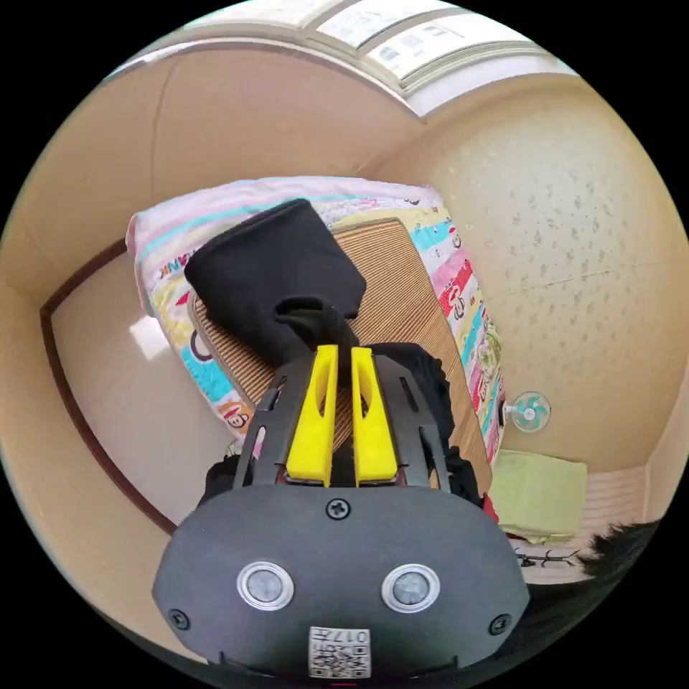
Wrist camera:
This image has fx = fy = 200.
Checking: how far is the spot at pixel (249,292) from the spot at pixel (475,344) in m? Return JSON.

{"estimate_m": 1.4}

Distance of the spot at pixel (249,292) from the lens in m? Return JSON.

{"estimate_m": 0.3}

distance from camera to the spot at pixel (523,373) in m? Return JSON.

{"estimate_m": 1.5}

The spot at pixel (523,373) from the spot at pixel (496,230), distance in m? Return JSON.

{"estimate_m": 1.3}

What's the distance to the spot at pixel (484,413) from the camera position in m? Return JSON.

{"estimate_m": 1.3}

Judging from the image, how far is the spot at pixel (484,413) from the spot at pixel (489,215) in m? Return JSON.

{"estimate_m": 1.4}

